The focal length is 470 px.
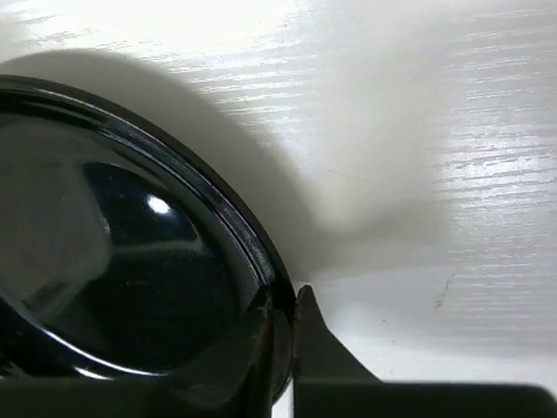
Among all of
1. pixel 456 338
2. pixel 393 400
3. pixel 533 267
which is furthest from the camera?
pixel 456 338

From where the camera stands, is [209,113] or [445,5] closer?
[445,5]

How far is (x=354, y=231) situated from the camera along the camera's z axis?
0.138 meters

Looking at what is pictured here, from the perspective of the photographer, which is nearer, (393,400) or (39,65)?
(393,400)

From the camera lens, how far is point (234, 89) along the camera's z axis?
12.5 cm

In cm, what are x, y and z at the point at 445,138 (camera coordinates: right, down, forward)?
(4.2, -1.8, 11.7)

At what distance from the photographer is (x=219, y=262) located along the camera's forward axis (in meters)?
0.150

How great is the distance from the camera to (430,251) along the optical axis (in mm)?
135

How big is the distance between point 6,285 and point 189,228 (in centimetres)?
8.7

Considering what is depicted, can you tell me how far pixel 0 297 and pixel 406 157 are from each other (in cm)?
16.2

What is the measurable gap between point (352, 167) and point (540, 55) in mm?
51

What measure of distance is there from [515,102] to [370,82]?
34 millimetres

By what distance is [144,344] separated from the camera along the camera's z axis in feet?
0.588

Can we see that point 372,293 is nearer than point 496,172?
No

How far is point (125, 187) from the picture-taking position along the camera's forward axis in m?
0.144

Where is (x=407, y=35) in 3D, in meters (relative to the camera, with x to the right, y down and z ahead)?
(0.029, -0.039, 0.107)

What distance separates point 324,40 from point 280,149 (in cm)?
3.1

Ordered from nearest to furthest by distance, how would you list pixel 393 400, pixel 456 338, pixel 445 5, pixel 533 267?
pixel 393 400 < pixel 445 5 < pixel 533 267 < pixel 456 338

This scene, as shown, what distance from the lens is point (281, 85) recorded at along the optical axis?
0.397ft

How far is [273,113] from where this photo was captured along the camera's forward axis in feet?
0.412

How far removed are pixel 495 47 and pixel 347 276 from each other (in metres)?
0.077

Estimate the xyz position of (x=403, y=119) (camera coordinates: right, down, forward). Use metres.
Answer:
(0.031, -0.022, 0.117)

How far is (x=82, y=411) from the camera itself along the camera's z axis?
0.107 ft
